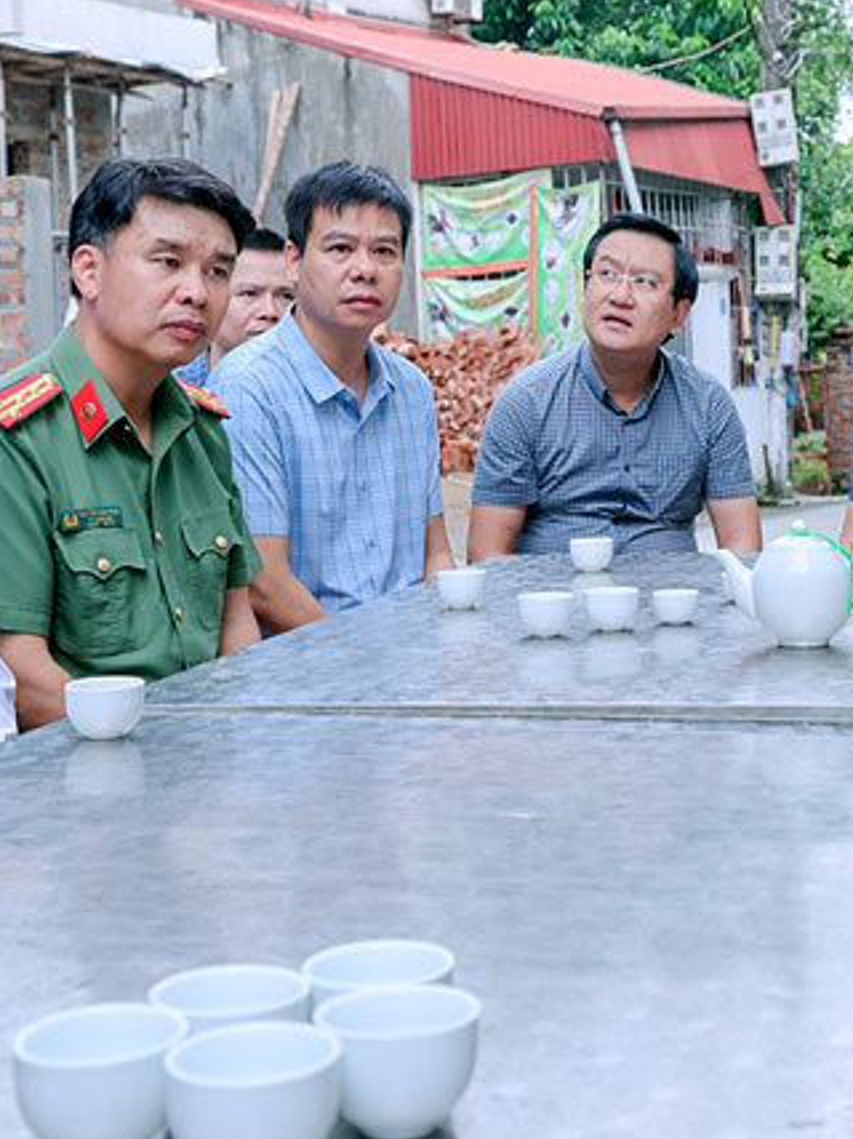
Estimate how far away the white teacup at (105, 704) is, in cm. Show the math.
Edges: (64, 706), (145, 706)
True span ≈ 10.4 cm
Span in pixels = 145 - 64 = 81 px
Focal length ≈ 1810 px
Distance from the camera = focal length * true span / span in pixels = 1810 * 10.4 / 81 = 232.4 cm
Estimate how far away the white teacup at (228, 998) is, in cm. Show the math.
Edges: (148, 1001), (310, 984)
True span ≈ 10.9 cm
Span in pixels = sqrt((310 - 148)^2 + (1001 - 984)^2) = 163 px
Distance from the camera = focal length * true span / span in pixels = 1810 * 10.9 / 163 = 121.0 cm
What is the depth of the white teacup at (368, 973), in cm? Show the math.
Edges: (306, 981), (452, 952)
True span ≈ 10.5 cm
Span in pixels = sqrt((452 - 306)^2 + (981 - 952)^2) = 149 px
Distance from the camera = focal length * true span / span in pixels = 1810 * 10.5 / 149 = 127.6 cm
